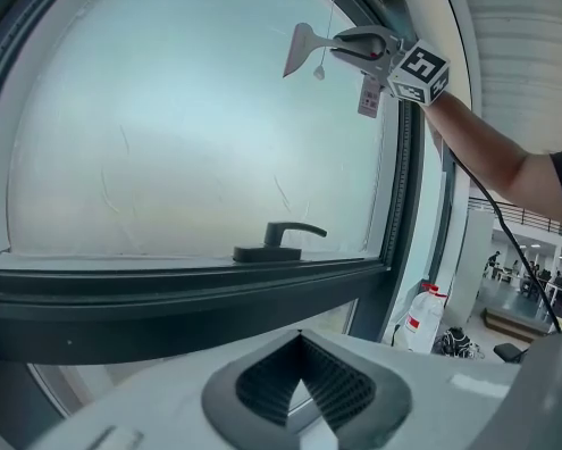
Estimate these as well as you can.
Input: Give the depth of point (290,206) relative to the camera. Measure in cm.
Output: ~31.6 cm
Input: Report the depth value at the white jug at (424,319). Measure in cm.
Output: ~93.7 cm
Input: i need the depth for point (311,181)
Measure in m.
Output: ~0.340 m
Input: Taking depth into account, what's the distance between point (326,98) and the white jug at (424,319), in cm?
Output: ~154.3 cm
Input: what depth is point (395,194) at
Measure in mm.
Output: ~465 mm
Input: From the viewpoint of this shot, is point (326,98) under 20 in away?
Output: yes
